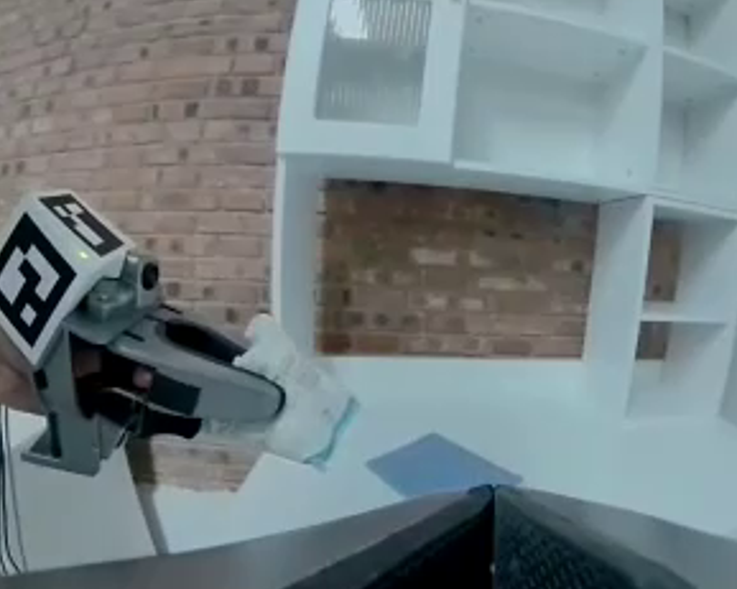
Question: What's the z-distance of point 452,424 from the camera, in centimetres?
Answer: 75.1

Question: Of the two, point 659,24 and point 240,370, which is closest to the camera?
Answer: point 240,370

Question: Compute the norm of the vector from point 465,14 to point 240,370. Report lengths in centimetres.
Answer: 70.5

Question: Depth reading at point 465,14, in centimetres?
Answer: 60.7

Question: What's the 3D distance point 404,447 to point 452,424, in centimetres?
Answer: 13.6

